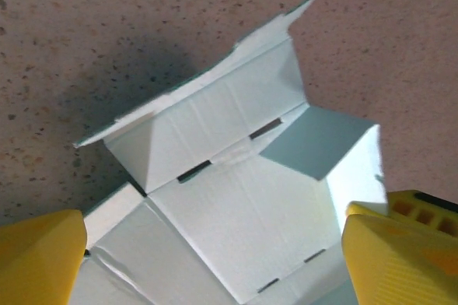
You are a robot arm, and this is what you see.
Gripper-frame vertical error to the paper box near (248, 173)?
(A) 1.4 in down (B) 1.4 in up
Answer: A
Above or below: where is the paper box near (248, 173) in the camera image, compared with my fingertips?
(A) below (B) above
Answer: B
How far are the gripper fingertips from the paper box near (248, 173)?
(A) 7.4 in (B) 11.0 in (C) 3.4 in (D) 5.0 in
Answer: C
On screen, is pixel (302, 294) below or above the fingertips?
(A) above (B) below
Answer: B
